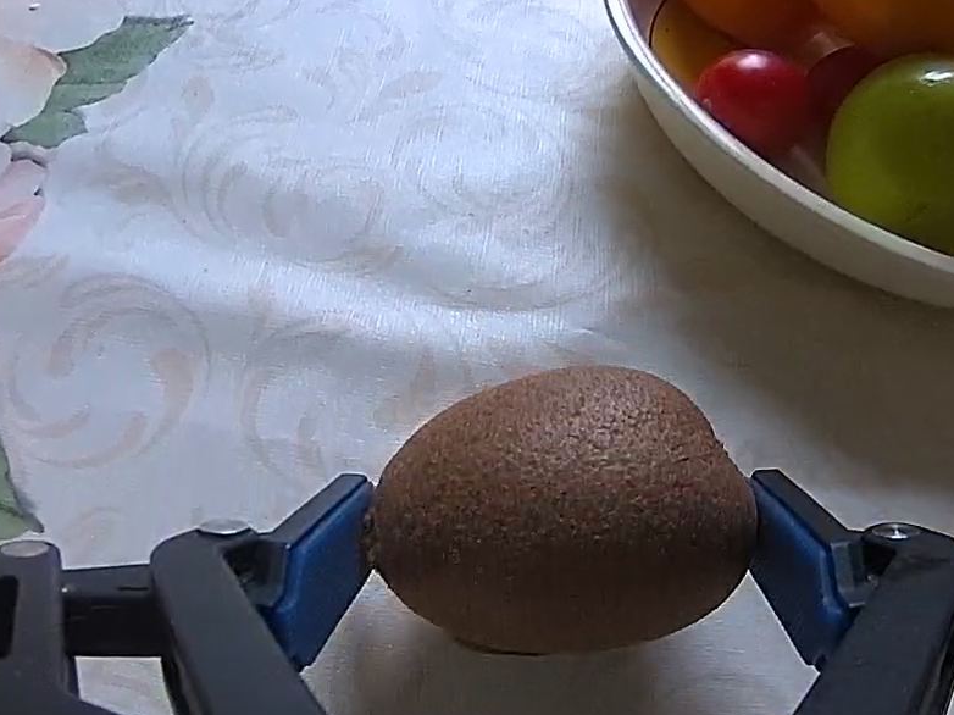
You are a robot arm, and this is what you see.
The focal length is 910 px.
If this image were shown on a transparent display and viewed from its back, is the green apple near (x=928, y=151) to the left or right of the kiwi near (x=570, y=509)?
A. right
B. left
B
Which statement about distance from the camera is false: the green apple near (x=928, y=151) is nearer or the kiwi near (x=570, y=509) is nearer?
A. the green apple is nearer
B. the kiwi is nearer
A
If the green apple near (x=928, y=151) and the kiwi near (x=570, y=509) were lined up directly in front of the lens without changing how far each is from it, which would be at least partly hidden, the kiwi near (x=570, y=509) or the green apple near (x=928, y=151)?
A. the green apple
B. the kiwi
A
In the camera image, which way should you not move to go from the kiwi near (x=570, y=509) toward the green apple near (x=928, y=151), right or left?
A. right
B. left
B
